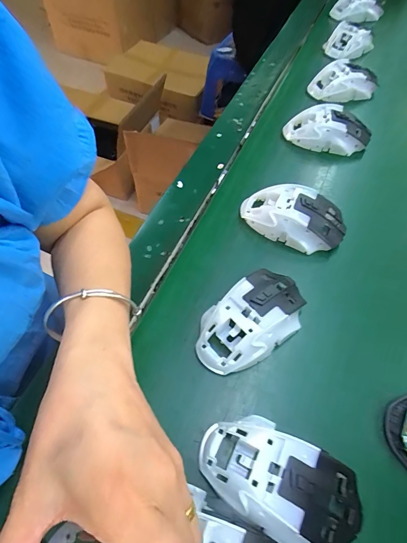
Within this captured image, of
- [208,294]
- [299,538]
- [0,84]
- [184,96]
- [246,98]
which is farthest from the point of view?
[184,96]

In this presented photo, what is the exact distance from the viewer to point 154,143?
108.9 cm

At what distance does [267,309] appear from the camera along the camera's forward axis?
0.963 feet

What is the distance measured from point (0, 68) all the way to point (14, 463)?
255mm

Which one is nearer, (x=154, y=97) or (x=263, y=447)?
(x=263, y=447)

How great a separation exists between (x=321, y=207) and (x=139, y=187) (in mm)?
961

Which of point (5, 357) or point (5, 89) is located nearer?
point (5, 89)

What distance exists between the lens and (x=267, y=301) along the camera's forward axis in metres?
0.297

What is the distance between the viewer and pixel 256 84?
1.762 feet

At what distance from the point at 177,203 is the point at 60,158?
0.189m

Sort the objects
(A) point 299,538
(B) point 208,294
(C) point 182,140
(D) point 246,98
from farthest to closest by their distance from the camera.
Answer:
(C) point 182,140, (D) point 246,98, (B) point 208,294, (A) point 299,538

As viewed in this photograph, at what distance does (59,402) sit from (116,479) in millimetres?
48

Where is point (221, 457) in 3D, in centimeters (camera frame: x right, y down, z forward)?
(1.4, 14.4, 25.7)

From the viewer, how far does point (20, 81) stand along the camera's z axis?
0.197 metres

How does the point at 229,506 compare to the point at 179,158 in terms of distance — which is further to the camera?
the point at 179,158

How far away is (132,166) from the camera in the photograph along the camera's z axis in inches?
46.35

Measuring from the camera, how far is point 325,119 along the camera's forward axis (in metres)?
0.443

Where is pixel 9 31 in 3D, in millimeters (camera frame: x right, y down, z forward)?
(-110, -137, 189)

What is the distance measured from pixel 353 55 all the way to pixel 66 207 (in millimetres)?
606

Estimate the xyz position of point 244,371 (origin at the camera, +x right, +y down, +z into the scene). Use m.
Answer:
(0.036, 0.089, 0.295)

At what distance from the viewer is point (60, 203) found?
27.1 centimetres

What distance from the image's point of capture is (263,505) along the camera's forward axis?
21.9 centimetres

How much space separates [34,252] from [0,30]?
0.429 feet
